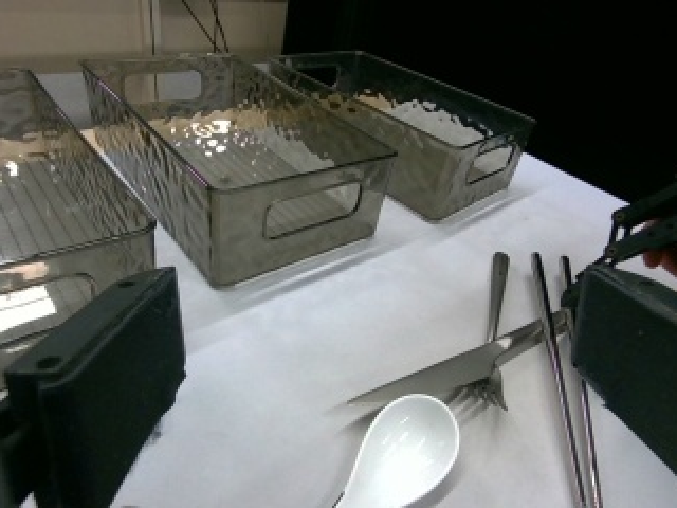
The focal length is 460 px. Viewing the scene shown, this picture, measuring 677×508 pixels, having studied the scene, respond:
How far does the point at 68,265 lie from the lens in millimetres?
208

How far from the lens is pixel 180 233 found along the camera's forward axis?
327mm

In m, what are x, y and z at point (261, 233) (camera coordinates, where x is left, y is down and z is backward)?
(0.051, -0.013, -0.302)

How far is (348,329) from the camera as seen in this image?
0.300 metres

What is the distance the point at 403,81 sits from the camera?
0.576 m

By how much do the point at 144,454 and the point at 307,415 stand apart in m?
0.081

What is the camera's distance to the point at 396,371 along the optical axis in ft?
0.916

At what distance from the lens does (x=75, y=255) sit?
207 millimetres

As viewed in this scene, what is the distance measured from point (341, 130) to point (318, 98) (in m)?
0.098

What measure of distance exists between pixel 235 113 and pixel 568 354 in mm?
411

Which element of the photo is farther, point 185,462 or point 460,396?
point 460,396

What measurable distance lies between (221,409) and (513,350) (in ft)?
0.629

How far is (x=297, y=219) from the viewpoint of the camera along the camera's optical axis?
0.387 metres

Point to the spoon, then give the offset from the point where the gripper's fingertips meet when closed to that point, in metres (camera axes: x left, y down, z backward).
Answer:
(403,449), offset (-0.023, 0.094, -0.123)

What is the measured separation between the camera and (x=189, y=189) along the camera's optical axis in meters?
0.291

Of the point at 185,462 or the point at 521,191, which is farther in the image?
the point at 521,191

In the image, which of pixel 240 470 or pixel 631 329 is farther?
pixel 240 470

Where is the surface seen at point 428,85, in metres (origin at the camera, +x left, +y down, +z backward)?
(-0.109, -0.203, -0.553)
